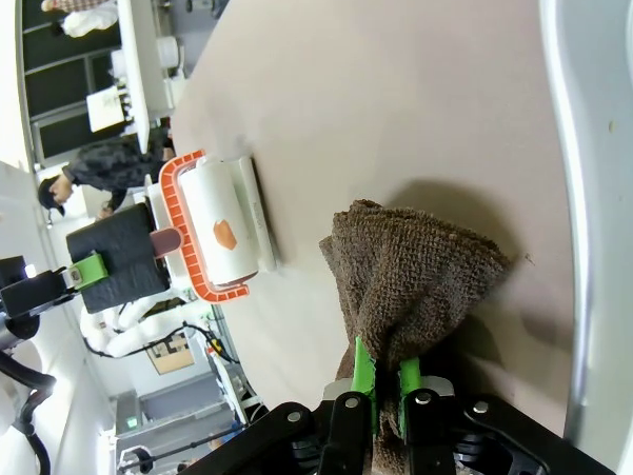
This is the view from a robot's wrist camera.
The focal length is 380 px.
**I want to know how far the cloth @ x=416, y=277 is from the camera. Give it in mm. Answer in JSON.**
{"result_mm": 117}

**I need to know if the spot at x=186, y=187 is closer than 200 millimeters to the camera. Answer in JSON.**
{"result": false}

**Is the spot at x=508, y=275 or the spot at x=190, y=395 the nearer one? Answer in JSON.**
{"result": "spot at x=508, y=275"}

**What's the distance from my viewpoint to the spot at x=502, y=156 in mm? Answer in JSON.**
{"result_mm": 116}

**Give me the range from the camera to the spot at x=132, y=471. Give it in mm. Answer in JSON.**
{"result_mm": 1987}

**Using depth, how far is the spot at x=190, y=395 from the cloth @ x=416, y=277 in mm? Answer in JSON.**
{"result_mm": 5776}

**How far does the camera sit from the spot at x=507, y=98 in mm? Answer in JSON.**
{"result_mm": 107}

